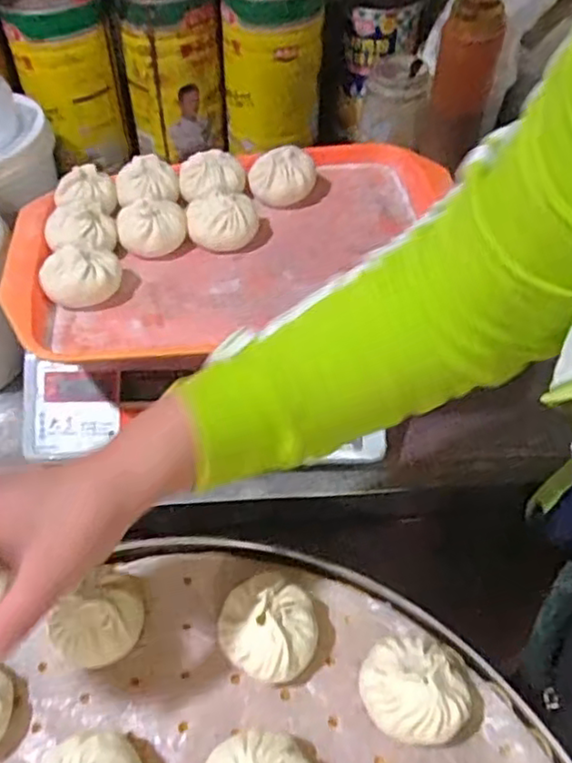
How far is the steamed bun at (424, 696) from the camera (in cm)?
42.4
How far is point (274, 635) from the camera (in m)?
0.43
